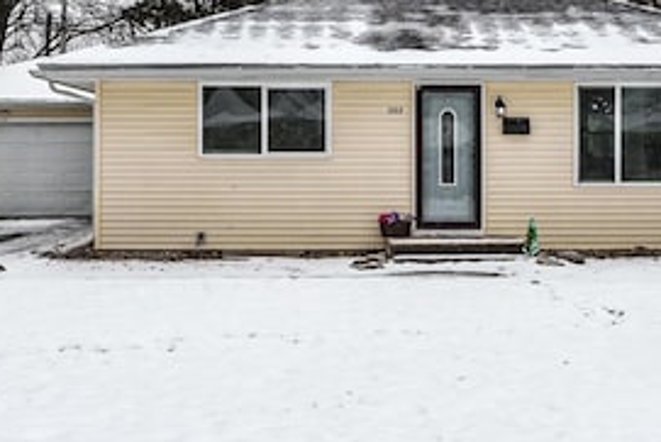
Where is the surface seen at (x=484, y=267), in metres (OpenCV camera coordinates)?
(1.87, 0.54, 10.90)

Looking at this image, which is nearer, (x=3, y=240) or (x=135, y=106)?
(x=135, y=106)

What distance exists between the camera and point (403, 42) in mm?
12413

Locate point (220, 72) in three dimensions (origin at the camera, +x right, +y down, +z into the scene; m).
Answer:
(-1.42, -1.94, 11.54)

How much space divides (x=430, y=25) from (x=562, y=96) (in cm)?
248

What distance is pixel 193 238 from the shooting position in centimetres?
1224

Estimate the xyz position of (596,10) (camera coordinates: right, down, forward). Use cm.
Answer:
(429, -338, 1404)

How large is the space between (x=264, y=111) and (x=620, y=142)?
482 centimetres

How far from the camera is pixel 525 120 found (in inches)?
467

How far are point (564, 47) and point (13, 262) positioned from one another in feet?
26.0

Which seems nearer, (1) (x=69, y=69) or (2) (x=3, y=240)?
(1) (x=69, y=69)

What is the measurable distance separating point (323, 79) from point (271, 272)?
2.70 meters

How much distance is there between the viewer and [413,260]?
37.3ft

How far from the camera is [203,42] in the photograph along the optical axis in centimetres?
1247

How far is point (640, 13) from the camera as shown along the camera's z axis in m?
13.9

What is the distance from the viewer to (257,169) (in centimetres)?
1208

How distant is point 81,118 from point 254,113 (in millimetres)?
6984

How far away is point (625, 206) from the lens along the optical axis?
39.6ft

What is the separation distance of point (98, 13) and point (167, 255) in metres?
15.5

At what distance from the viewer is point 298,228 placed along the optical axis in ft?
40.1
